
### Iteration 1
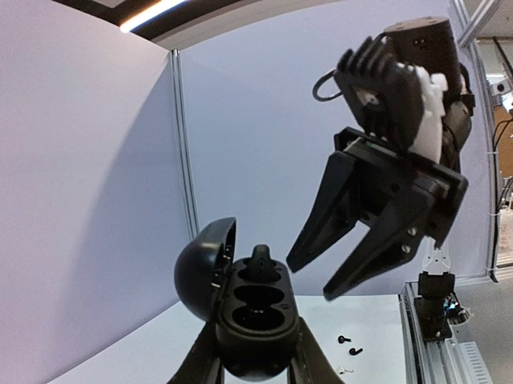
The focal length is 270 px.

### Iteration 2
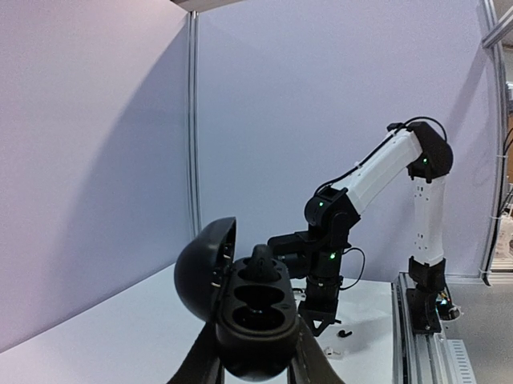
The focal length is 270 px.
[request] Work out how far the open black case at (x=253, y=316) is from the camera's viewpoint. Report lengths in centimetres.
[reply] 7.9
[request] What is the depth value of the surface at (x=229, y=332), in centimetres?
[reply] 6.6
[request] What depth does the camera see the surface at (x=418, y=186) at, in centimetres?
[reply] 47.6
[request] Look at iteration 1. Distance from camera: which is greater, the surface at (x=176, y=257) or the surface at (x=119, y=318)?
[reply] surface at (x=176, y=257)
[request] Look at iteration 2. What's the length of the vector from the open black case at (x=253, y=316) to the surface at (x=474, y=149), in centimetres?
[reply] 84.5
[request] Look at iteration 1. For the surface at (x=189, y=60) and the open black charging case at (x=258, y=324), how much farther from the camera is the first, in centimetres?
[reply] 88.8
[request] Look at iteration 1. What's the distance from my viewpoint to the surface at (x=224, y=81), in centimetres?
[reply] 91.5
